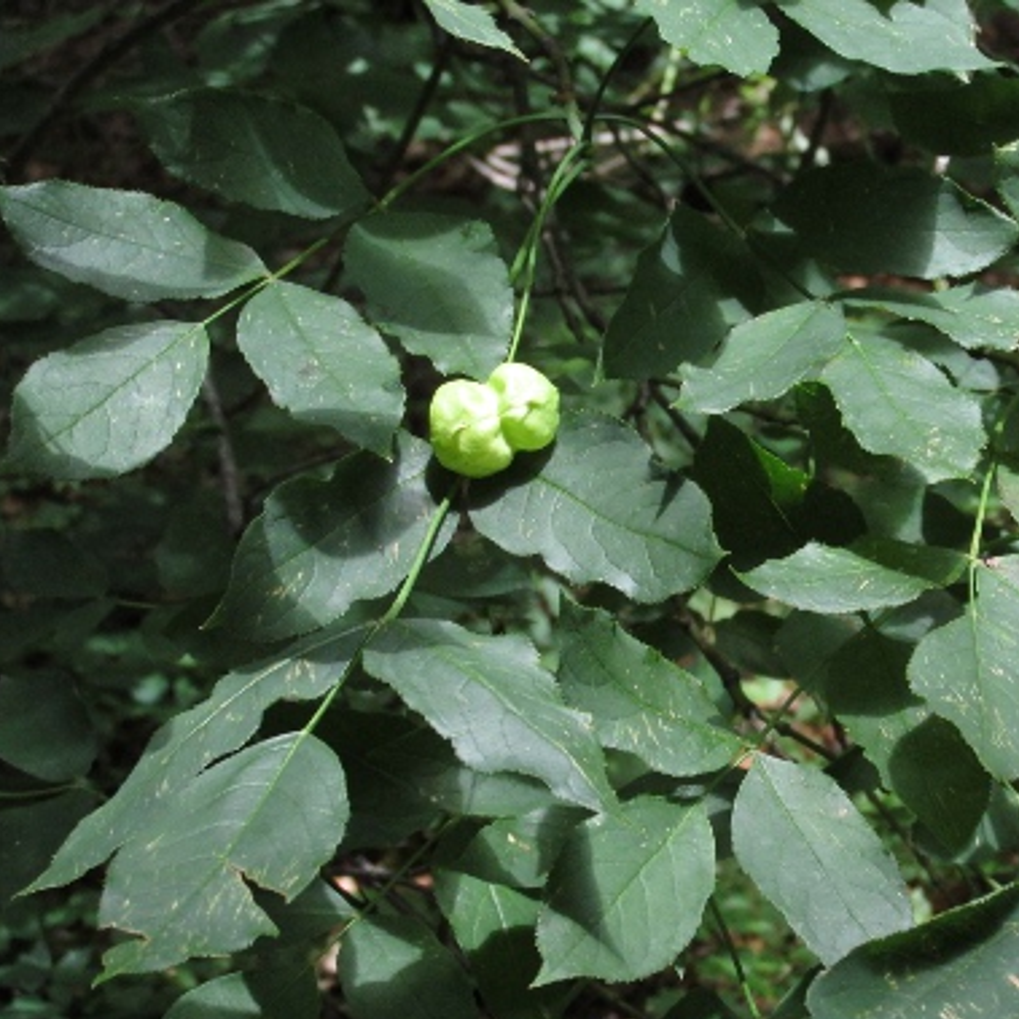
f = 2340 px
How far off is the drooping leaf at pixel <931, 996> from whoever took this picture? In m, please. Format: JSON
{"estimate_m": 0.463}
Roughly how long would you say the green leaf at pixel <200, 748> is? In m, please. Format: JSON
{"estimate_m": 0.086}
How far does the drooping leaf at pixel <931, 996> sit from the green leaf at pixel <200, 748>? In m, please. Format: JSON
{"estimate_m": 0.156}
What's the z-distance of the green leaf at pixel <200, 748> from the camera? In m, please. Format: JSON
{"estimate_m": 0.477}
